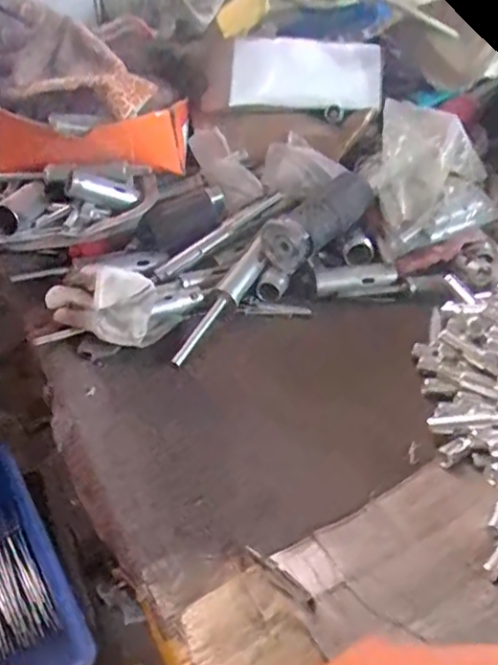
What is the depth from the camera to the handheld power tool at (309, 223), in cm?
52.9
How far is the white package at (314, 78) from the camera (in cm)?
60.9
